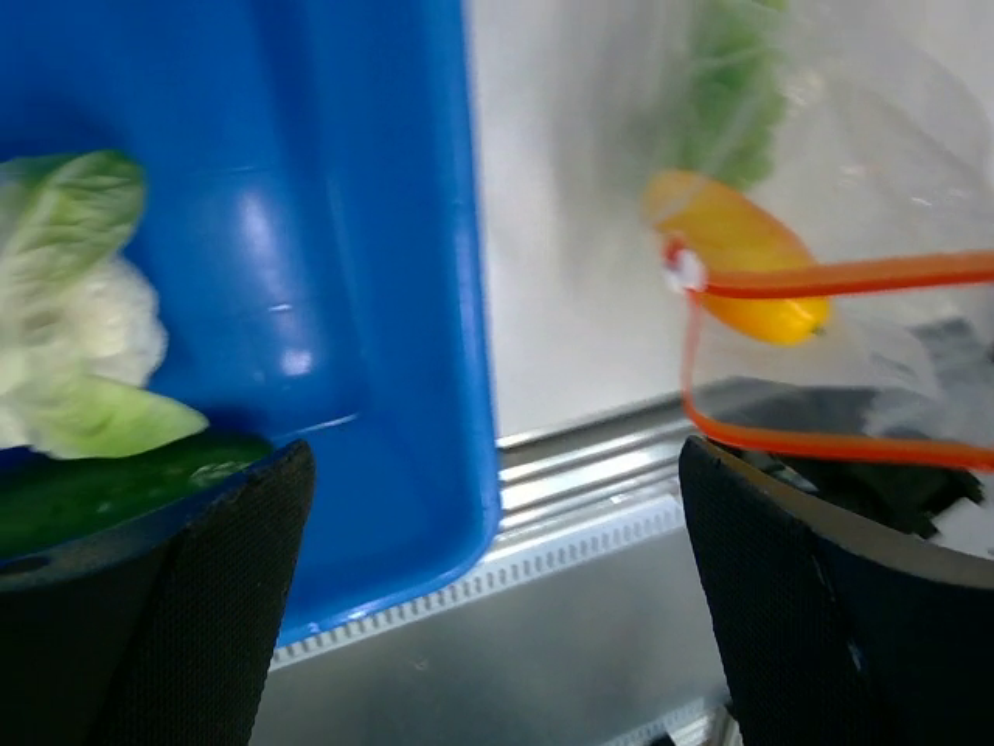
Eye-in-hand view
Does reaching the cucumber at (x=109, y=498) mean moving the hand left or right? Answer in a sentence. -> To center on the cucumber at (x=109, y=498), the arm must translate left.
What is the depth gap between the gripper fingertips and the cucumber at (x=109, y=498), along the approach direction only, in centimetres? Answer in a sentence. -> The approach-axis offset between the TCP and the cucumber at (x=109, y=498) is 6.9 cm.
